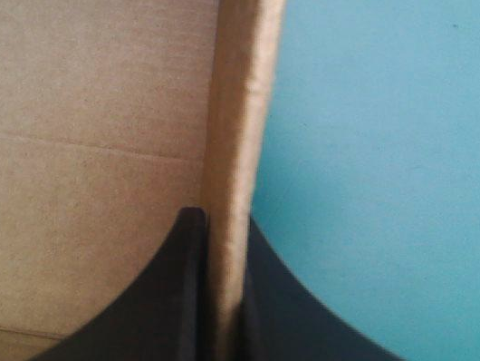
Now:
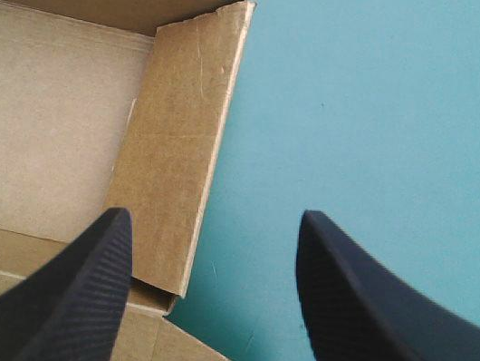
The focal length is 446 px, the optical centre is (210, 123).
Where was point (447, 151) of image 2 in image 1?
out of view
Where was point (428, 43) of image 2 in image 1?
out of view
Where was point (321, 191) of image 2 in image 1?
[447, 186]
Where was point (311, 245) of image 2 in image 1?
on the gripper
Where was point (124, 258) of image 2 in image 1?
on the gripper
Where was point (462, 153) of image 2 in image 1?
out of view
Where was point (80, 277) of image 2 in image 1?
on the gripper
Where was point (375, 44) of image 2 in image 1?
out of view
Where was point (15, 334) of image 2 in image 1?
on the gripper
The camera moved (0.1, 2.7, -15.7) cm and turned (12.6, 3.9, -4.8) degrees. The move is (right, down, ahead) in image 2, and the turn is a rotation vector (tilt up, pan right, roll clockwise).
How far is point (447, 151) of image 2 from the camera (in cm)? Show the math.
In image 1: out of view, so can't triangulate
Estimated depth: about 36.4 cm
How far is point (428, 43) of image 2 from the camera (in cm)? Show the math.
In image 1: out of view, so can't triangulate
Estimated depth: about 38.3 cm
